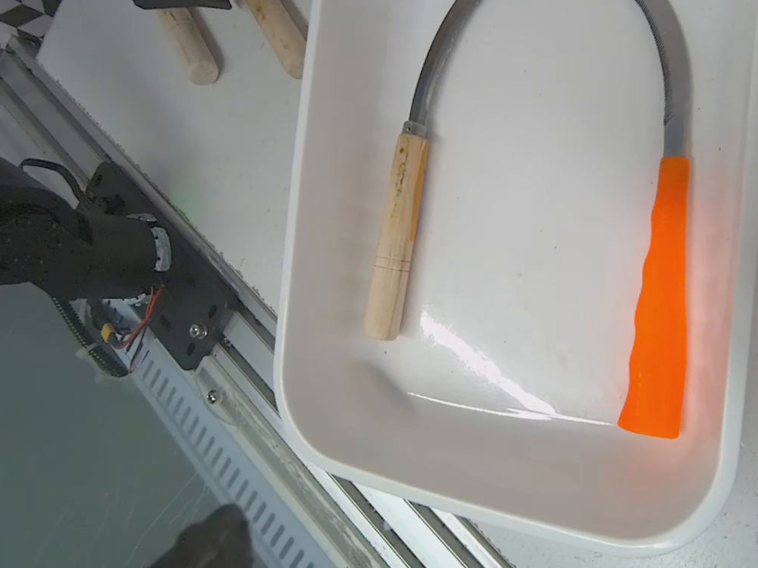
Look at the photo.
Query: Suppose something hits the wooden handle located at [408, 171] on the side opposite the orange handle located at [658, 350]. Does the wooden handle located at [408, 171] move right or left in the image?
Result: right
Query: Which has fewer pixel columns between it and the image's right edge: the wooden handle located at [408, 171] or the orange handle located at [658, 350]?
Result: the orange handle
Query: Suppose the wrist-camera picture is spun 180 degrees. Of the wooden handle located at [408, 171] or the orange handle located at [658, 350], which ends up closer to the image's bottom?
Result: the wooden handle
